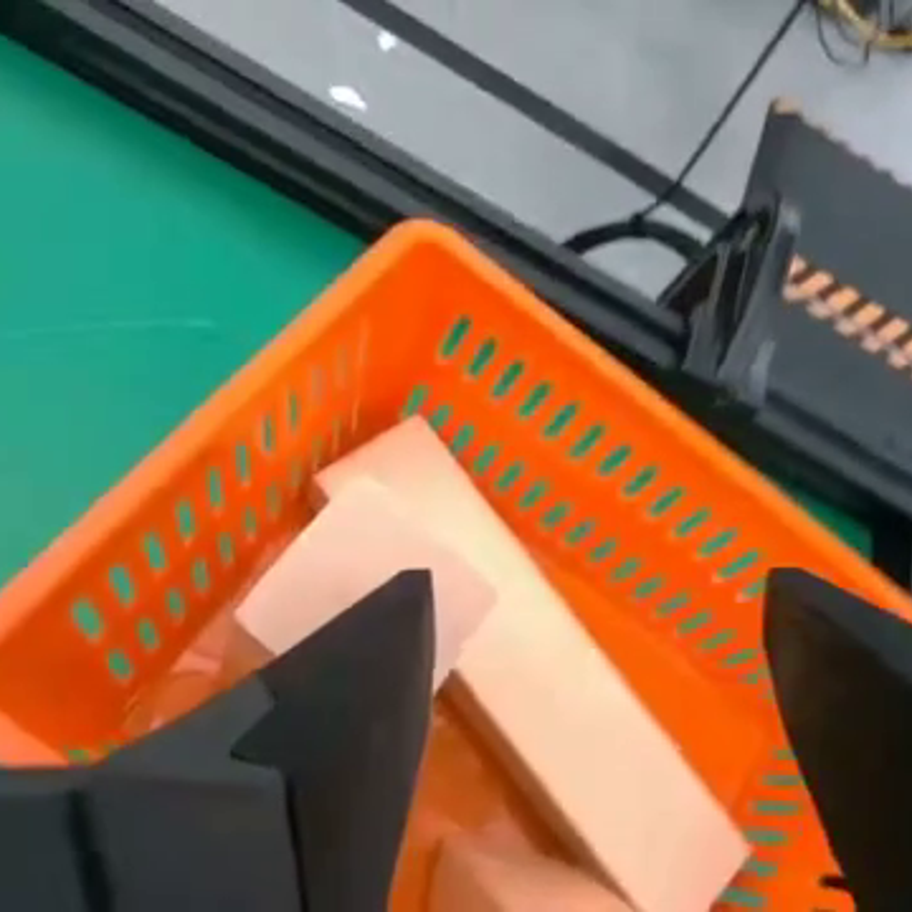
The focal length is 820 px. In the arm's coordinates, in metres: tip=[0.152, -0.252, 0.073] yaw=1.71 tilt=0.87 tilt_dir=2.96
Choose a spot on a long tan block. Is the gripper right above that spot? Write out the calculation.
Long tan block: pixel (515, 672)
Going straight down, the gripper lands at: (460, 681)
Offset right in the image ~ 0.013 m
Offset up in the image ~ 0.003 m
Image right, in the arm's axes = (cos(yaw), sin(yaw)) = (cos(1.71), sin(1.71)) = (-0.139, 0.990)
Image up, in the arm's axes = (-sin(yaw), cos(yaw)) = (-0.990, -0.139)
Move = offset right * image right + offset up * image up = 0.013 * (-0.139, 0.990) + 0.003 * (-0.990, -0.139) = (-0.005, 0.012) m
Target = tip + move = (0.152, -0.252) + (-0.005, 0.012) = (0.147, -0.240) m
Length of the move = sqrt((-0.005)**2 + 0.012**2) = 0.013 m
Lined up (within 0.02 m)? 0.013 < 0.02, so yes
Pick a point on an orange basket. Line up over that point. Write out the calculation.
Orange basket: pixel (211, 571)
Going straight down, the gripper lands at: (460, 681)
Offset right in the image ~ -0.049 m
Offset up in the image ~ 0.017 m
Image right, in the arm's axes = (cos(yaw), sin(yaw)) = (cos(1.71), sin(1.71)) = (-0.139, 0.990)
Image up, in the arm's axes = (-sin(yaw), cos(yaw)) = (-0.990, -0.139)
Move = offset right * image right + offset up * image up = -0.049 * (-0.139, 0.990) + 0.017 * (-0.990, -0.139) = (-0.010, -0.051) m
Target = tip + move = (0.152, -0.252) + (-0.010, -0.051) = (0.142, -0.303) m
Length of the move = sqrt((-0.010)**2 + (-0.051)**2) = 0.052 m
Lined up before the move (within 0.02 m)? 0.052 >= 0.02, so no
